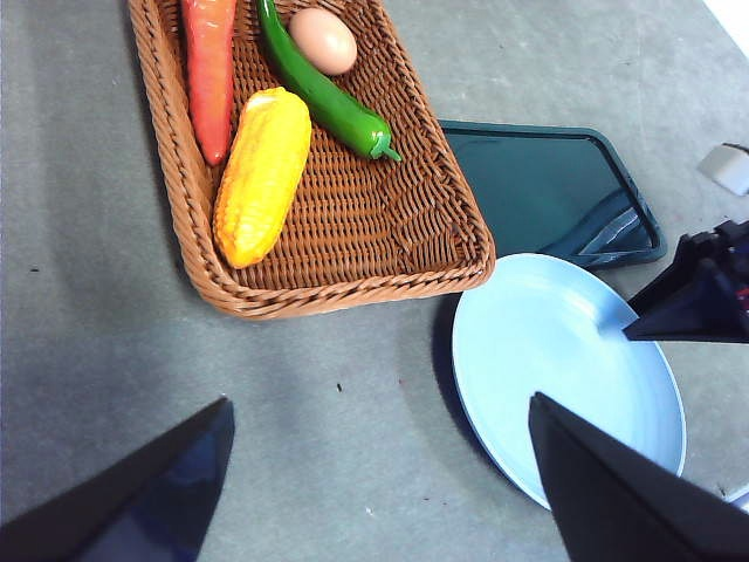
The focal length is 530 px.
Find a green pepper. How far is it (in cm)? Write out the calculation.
Location: (327, 93)
Edge pixels: (259, 23), (382, 155)
Size in pixels = sqrt((382 - 259)**2 + (155 - 23)**2) = 180 px
Physical size ~ 14.0 cm
Depth = focal length * physical size / size in pixels = 530 * 14.0 / 180 = 41.2 cm
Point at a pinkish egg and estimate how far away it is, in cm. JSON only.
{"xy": [322, 39], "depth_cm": 41.8}
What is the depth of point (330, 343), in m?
0.35
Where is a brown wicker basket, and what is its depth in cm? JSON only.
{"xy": [338, 299], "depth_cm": 29.1}
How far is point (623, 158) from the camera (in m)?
0.60
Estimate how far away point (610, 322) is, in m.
0.45
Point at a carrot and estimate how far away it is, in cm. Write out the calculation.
Location: (211, 69)
Edge pixels: (187, 83), (232, 83)
Size in pixels = 232 - 187 = 45 px
Physical size ~ 2.8 cm
Depth = focal length * physical size / size in pixels = 530 * 2.8 / 45 = 33.0 cm
